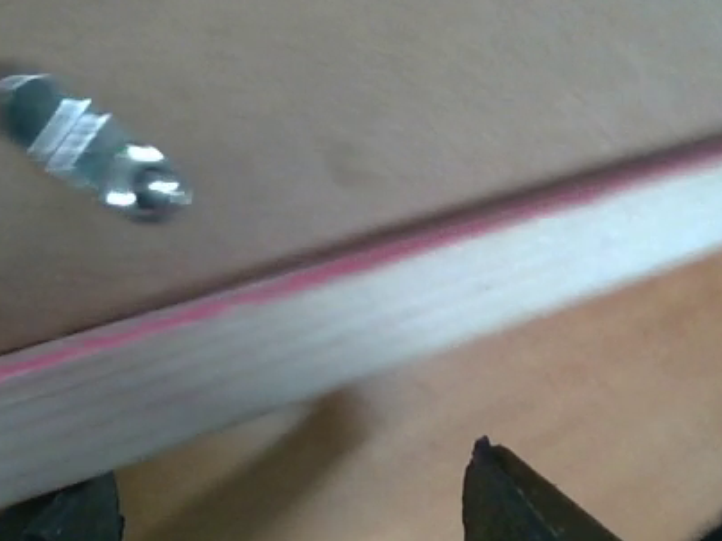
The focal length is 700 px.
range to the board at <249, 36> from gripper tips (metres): 0.06
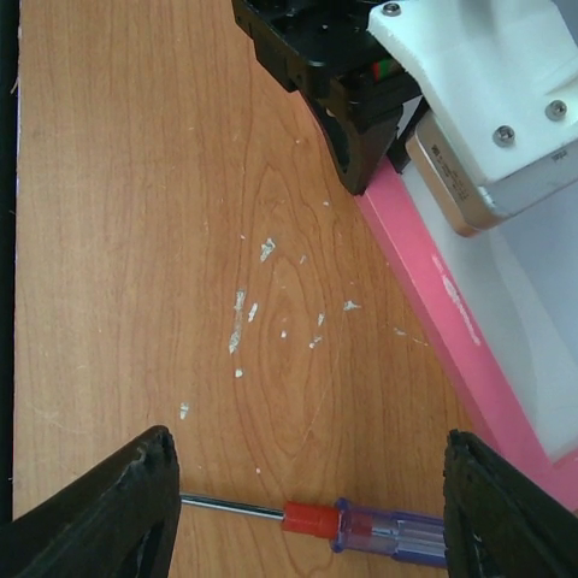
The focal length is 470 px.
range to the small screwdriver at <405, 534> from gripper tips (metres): 0.16
